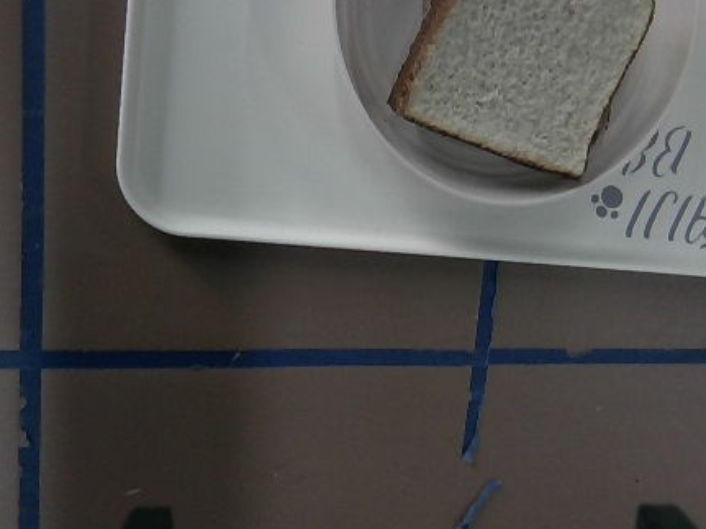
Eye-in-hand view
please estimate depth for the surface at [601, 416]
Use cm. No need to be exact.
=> around 49 centimetres
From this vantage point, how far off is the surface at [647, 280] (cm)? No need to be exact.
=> around 48 centimetres
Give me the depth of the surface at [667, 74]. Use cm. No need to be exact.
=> around 41 centimetres
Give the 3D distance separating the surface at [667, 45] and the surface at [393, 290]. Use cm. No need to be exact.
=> around 20 centimetres
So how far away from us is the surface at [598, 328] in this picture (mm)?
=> around 477 millimetres
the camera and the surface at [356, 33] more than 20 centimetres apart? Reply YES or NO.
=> YES
